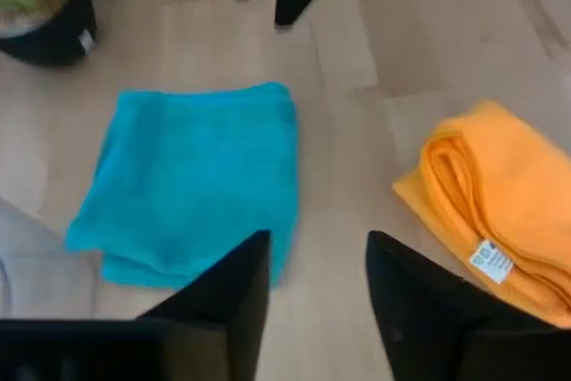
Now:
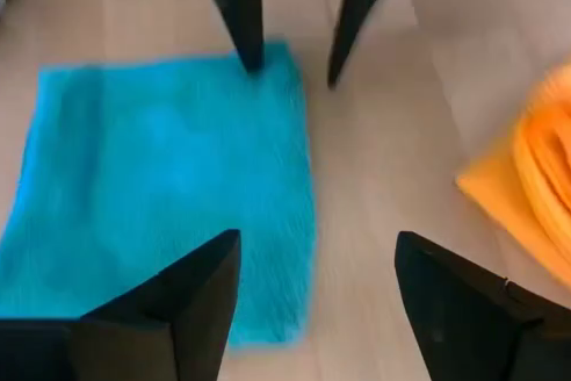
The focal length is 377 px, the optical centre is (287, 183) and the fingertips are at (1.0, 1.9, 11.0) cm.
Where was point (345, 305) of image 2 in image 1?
[313, 264]
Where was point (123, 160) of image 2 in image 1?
[173, 158]
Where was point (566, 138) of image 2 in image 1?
[452, 159]
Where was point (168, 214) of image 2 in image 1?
[200, 197]
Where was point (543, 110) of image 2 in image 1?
[438, 141]
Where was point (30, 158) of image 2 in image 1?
[112, 152]
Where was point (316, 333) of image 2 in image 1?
[291, 283]
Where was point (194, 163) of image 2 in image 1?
[220, 164]
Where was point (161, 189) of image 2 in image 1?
[197, 180]
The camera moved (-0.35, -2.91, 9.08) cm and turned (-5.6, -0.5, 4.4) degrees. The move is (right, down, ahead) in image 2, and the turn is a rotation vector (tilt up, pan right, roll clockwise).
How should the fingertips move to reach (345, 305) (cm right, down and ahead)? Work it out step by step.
Same point in image 1: (313, 264)
Lens distortion: small
With the camera's turn undone = (313, 264) rotated by (5.6, 0.5, -4.4) degrees = (321, 224)
Disparity in y = 224 − 305 = -81 px
Pixels from centre = 224 − 183 = 41 px
Depth = (focal length × move down − pixels from centre × move ahead) / disparity = (377 × (-2.91) − 41 × 9.08) / (-81) = (-1097.07 − 372.28) / (-81) = -1469.35 / (-81) = 18.1 cm
Right of the camera = (x − centre x) × depth / focal length = (345 − 287) × 18.1 / 377 = 2.8 cm
Down from the camera = (y − centre y) × depth / focal length = (305 − 183) × 18.1 / 377 = 5.9 cm
From the fingertips = (right, down, depth) − fingertips = (2.8, 5.9, 18.1) − (1.0, 1.9, 11.0) = (1.8, 4.0, 7.1) cm
Between the fingers? no
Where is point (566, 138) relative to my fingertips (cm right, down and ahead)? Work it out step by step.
Same point in image 1: (452, 159)
Lens distortion: small
With the camera's turn undone = (452, 159) rotated by (5.6, 0.5, -4.4) degrees = (454, 109)
Disparity in x = 454 − 566 = -112 px
Pixels from centre = 454 − 287 = 167 px
Depth = (focal length × move right − pixels from centre × move ahead) / disparity = (377 × (-0.35) − 167 × 9.08) / (-112) = (-131.95 − 1516.36) / (-112) = -1648.31 / (-112) = 14.7 cm
Right of the camera ≈ 11.1 cm
Down from the camera ≈ -1.8 cm
From the fingertips = (right, down, depth) − fingertips = (11.1, -1.8, 14.7) − (1.0, 1.9, 11.0) = (10.1, -3.7, 3.7) cm
Between the fingers? no
